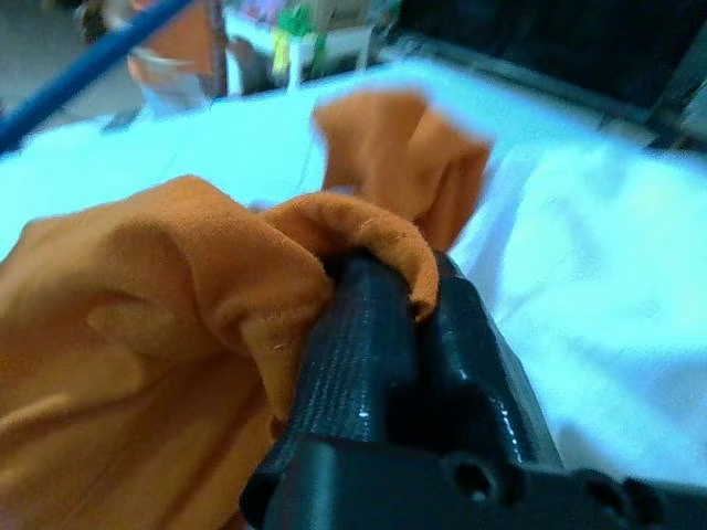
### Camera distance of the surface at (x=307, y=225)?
8.5 centimetres.

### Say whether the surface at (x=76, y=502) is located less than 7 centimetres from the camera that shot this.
No.

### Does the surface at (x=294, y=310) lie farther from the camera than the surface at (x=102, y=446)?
No.

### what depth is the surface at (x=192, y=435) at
About 10.0 centimetres.

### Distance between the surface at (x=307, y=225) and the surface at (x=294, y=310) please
Just about 1.7 centimetres.

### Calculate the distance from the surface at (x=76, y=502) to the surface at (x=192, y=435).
roughly 2.9 centimetres

